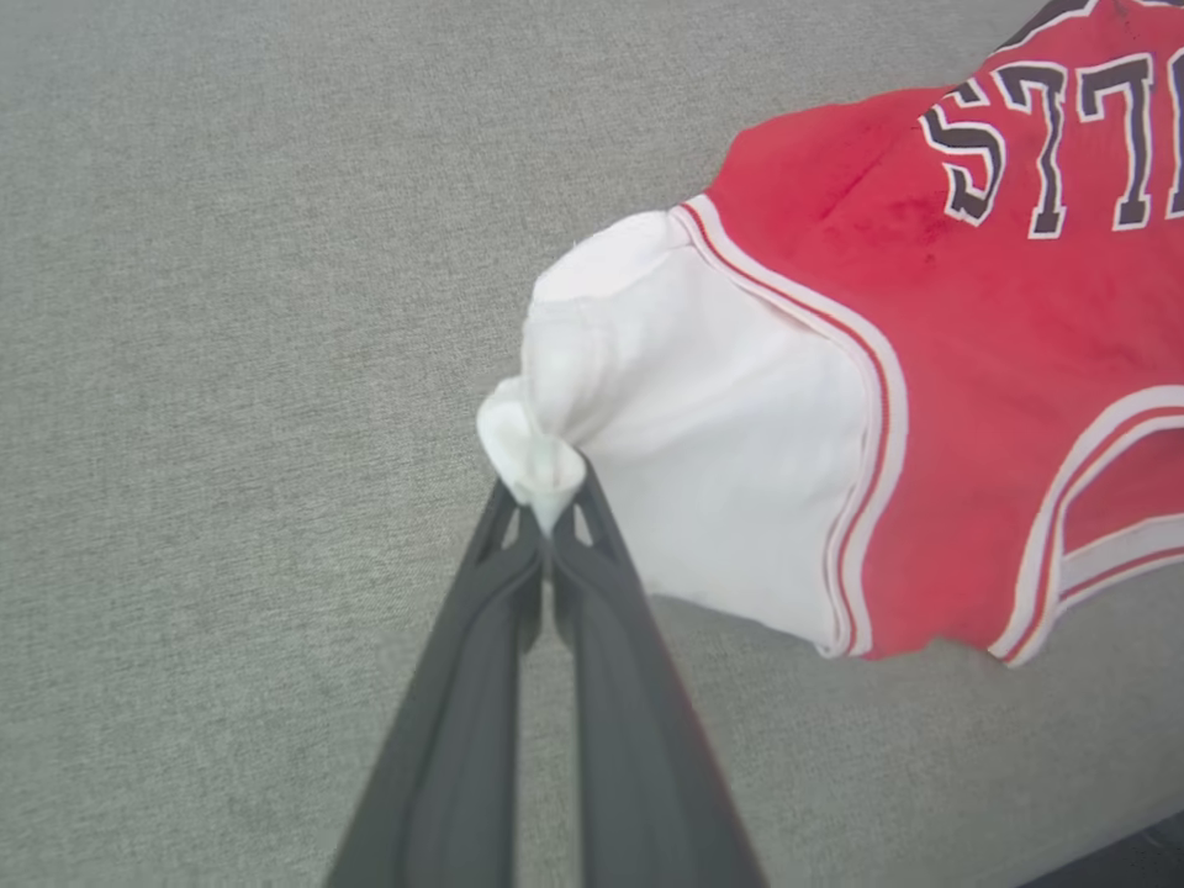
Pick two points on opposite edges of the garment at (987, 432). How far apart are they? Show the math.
Actual span ≈ 20.3 cm
Opposite edges: (888, 93), (1047, 636)
Span in the image = √((1047 − 888)² + (636 − 93)²) = 566 px
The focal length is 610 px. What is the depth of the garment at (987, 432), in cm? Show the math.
Distance = focal length × actual span / span in the image = 610 × 20.3 / 566 = 21.9 cm
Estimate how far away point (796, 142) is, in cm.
22.3
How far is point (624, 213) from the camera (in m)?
0.239
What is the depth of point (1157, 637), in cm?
20.3
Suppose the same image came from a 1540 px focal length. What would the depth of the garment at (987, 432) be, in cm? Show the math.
Distance = focal length × actual span / span in the image = 1540 × 20.3 / 566 = 55.2 cm
